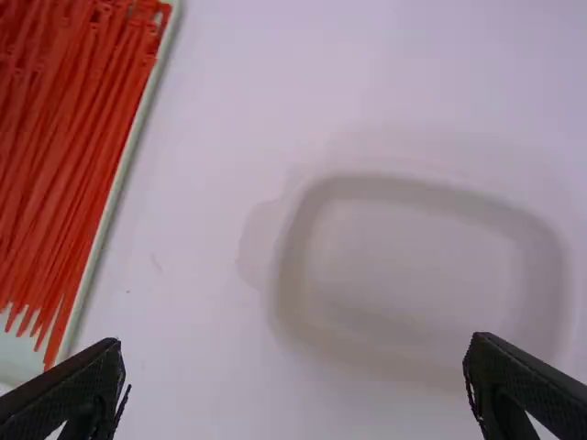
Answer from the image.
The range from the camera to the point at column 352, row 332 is 269 millimeters.
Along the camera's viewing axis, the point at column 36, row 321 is 295 millimeters out.
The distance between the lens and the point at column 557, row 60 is 287 millimeters.
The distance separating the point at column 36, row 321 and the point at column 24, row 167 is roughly 135 millimeters.
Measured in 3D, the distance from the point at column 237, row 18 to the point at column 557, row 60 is 272 millimeters.
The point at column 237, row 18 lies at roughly 325 millimeters from the camera.
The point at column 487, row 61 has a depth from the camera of 293 millimeters.
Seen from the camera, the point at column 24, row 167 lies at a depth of 315 millimeters.
